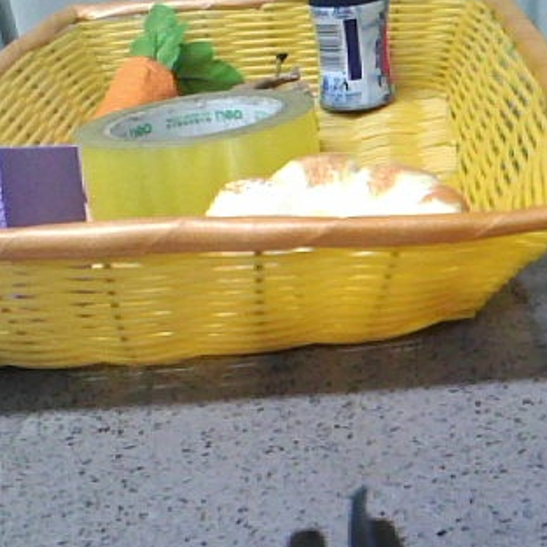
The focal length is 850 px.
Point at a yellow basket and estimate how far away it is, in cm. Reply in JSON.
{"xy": [299, 289], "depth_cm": 27.6}
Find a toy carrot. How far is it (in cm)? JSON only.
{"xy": [138, 76], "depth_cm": 51.5}
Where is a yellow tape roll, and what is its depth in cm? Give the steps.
Position in the image: (198, 151)
Opposite edges: (85, 177), (316, 130)
Size in the image = sqrt((316 - 85)^2 + (177 - 130)^2) = 236 px
True size ≈ 10.0 cm
Depth = focal length * true size / size in the image = 850 * 10.0 / 236 = 36.0 cm
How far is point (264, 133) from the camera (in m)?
0.353
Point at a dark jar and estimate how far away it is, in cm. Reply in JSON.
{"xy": [348, 34], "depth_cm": 50.8}
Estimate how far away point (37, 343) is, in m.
0.305
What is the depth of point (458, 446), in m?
0.252
